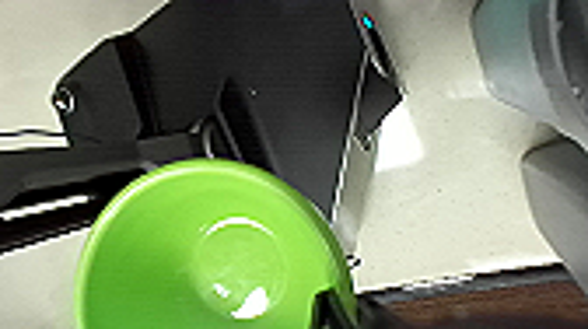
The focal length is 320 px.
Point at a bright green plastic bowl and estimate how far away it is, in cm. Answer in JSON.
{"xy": [211, 253], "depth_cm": 18.3}
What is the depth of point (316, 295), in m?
0.152
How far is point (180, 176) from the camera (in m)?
0.163
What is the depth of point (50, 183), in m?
0.282
